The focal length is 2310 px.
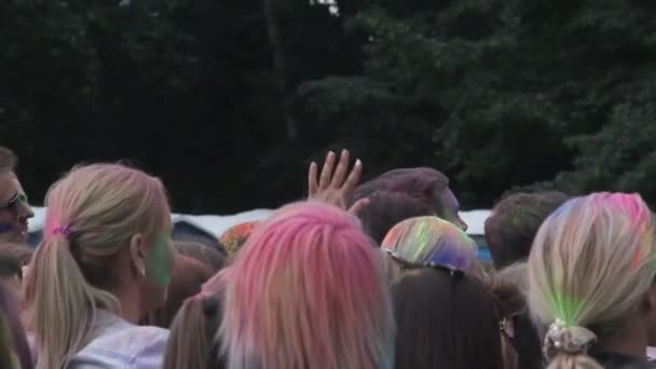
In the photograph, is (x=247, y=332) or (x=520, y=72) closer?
(x=247, y=332)

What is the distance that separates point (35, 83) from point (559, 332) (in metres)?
34.3

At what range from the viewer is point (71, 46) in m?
37.2

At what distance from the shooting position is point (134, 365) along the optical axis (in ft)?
16.7

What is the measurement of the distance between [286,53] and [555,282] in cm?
3914

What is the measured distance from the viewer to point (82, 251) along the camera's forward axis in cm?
544

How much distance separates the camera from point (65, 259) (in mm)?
5375

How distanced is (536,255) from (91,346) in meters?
1.08

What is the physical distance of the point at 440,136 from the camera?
34844 mm

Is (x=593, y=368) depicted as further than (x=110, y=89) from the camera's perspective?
No

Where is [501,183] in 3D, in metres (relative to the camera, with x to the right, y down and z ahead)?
(2.67, -0.01, 35.62)

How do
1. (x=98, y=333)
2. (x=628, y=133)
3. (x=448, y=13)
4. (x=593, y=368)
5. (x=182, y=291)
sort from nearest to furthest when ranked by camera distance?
(x=593, y=368), (x=98, y=333), (x=182, y=291), (x=628, y=133), (x=448, y=13)

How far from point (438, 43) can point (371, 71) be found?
3635 mm

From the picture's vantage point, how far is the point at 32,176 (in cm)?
3966

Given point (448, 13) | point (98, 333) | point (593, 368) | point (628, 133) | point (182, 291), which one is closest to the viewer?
point (593, 368)

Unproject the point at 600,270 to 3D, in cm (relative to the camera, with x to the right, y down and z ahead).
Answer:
(53, 17, 446)

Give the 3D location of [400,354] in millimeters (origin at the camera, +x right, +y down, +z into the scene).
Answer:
(175, 408, 5555)

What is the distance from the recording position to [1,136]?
122ft

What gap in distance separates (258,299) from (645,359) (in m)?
0.78

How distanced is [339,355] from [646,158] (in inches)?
967

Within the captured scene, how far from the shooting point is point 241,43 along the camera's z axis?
44.7 m

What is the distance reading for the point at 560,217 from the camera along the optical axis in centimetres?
476
